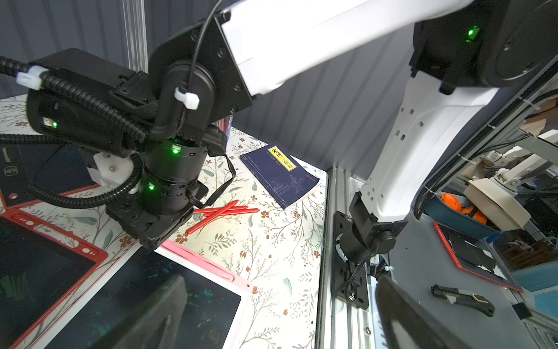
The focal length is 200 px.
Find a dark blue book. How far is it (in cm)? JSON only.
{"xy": [289, 183], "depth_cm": 49.4}
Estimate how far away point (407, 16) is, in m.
0.144
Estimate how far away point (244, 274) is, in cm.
31.7
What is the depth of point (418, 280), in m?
0.437
